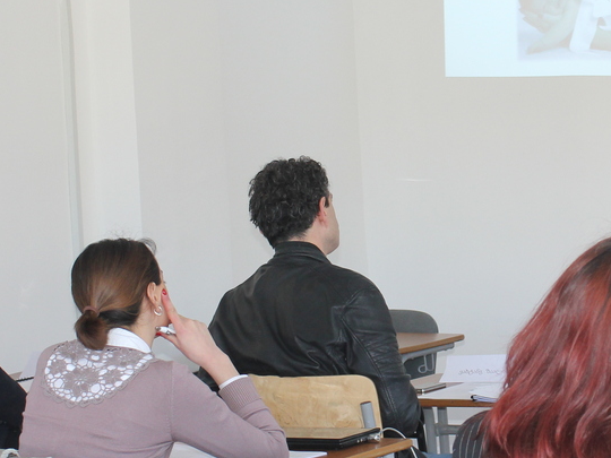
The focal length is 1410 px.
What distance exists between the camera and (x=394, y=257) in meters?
6.36

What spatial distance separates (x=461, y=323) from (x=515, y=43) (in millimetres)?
1271

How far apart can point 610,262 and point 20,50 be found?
11.8 ft

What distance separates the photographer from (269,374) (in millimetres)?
3786

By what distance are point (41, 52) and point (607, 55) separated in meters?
2.28

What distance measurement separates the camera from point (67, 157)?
16.6 ft

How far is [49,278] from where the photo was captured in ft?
16.2

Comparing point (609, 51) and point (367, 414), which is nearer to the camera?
point (367, 414)

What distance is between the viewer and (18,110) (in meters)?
4.86

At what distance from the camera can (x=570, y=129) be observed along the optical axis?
5.89 metres

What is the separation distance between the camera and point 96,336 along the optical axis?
117 inches

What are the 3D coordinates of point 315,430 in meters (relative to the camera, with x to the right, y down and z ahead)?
(0.03, 0.49, 3.42)

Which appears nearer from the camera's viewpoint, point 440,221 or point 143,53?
point 143,53

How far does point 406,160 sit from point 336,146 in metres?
0.33

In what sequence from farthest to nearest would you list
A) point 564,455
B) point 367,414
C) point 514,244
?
1. point 514,244
2. point 367,414
3. point 564,455

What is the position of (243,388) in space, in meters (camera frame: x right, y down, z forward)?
(-0.13, 0.35, 3.10)

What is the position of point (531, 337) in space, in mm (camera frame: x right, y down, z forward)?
(263, 127, 1624)

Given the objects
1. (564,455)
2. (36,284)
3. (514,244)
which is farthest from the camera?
(514,244)

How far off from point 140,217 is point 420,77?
67.1 inches

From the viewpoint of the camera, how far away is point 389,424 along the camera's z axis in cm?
369

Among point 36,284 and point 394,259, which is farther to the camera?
point 394,259

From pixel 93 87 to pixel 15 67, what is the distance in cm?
35

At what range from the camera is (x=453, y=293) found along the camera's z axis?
20.4ft
